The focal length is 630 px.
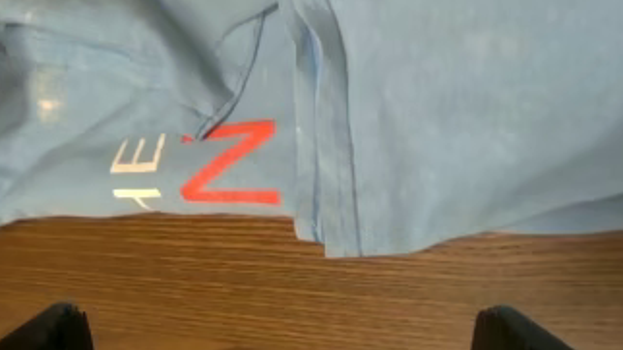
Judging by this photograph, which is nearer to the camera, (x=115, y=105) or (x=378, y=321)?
(x=378, y=321)

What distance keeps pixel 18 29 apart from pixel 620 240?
1.154ft

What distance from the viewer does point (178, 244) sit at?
36.7 centimetres

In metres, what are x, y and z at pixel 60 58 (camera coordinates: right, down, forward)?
(-0.156, -0.072, 0.378)

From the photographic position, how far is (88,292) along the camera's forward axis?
15.80 inches

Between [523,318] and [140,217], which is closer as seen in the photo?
[523,318]

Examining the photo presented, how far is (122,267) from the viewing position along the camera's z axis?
387 millimetres

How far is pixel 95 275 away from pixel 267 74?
0.178 m

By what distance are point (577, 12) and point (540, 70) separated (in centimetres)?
2.2

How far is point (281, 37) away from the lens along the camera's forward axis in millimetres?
321

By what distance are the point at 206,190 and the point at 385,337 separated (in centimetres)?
11.5

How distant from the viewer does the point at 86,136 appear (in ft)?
1.239

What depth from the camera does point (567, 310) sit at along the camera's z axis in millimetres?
281

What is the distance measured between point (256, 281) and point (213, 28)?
0.460 feet

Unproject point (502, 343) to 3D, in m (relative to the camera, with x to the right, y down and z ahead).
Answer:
(0.025, 0.022, 0.087)

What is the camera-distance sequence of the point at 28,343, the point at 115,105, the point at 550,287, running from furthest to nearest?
the point at 115,105 → the point at 550,287 → the point at 28,343

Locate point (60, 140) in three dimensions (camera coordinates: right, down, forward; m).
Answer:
(-0.159, -0.022, 0.390)

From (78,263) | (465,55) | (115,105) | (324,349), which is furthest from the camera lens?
(78,263)

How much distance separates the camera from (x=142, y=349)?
38.7 cm

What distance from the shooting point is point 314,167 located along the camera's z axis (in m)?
0.287

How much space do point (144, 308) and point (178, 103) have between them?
5.13 inches

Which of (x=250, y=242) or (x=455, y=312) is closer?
(x=455, y=312)

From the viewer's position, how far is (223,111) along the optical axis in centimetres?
32.1
